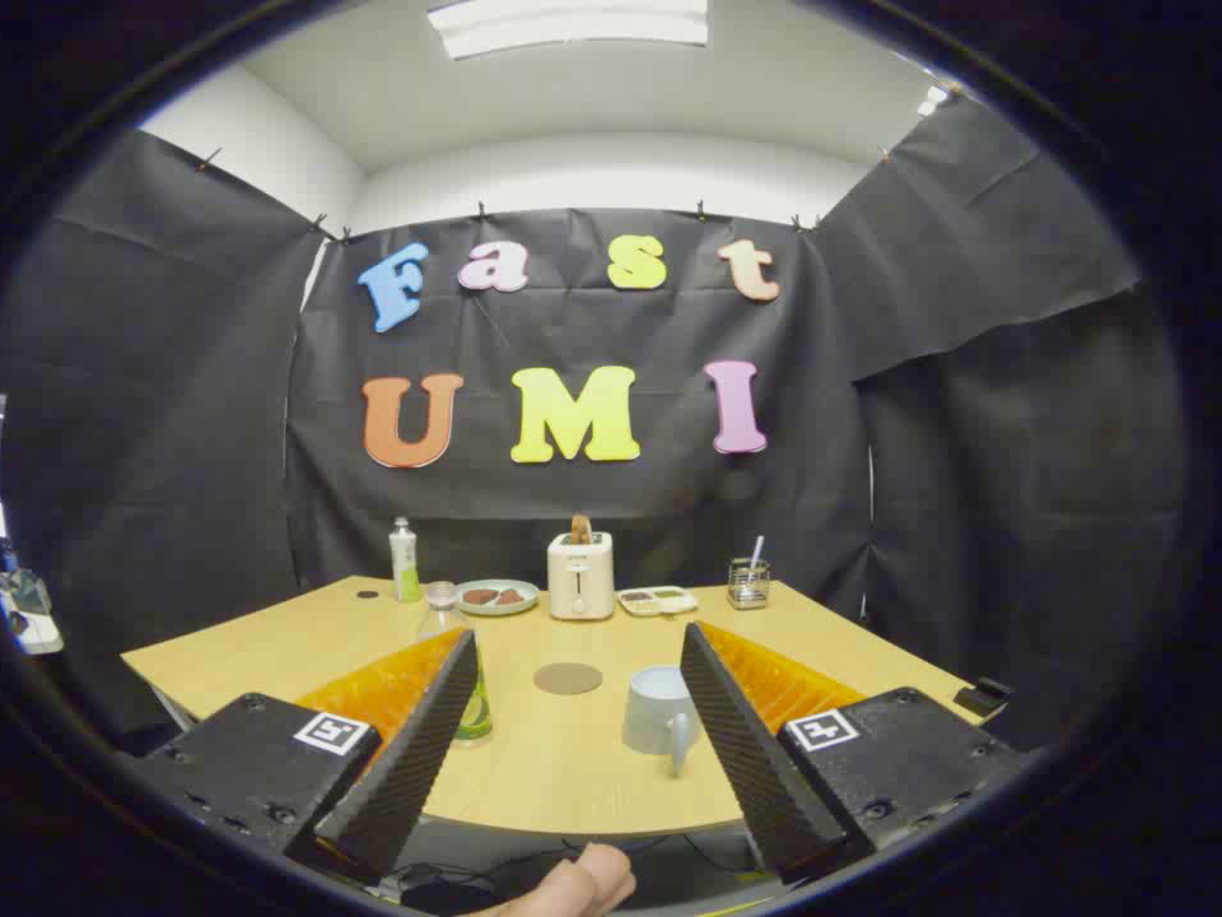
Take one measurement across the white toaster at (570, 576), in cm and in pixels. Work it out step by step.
Physical size ≈ 12.5 cm
Edges: (547, 576), (612, 576)
Size in pixels = 612 − 547 = 65 px
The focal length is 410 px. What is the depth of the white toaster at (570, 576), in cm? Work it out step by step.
Distance from the camera = focal length × physical size / size in pixels = 410 × 12.5 / 65 = 78.8 cm
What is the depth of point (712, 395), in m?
1.11
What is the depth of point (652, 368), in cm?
113.7
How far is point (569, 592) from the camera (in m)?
0.76
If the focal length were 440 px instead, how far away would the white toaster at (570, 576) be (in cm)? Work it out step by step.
Distance from the camera = focal length × physical size / size in pixels = 440 × 12.5 / 65 = 84.6 cm
